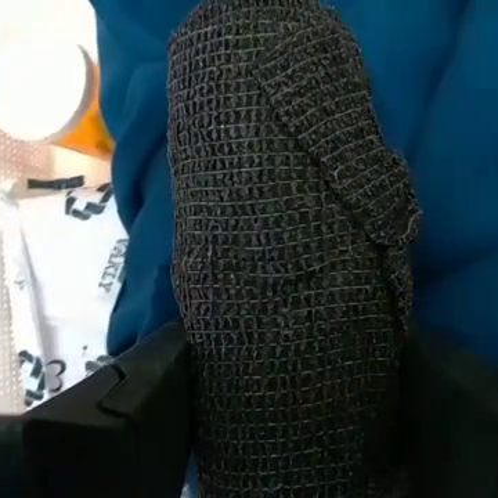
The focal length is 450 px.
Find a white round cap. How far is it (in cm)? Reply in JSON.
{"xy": [39, 83], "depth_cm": 17.3}
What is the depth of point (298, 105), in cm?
8.2
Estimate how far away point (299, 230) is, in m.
0.080
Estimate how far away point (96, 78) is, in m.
0.172
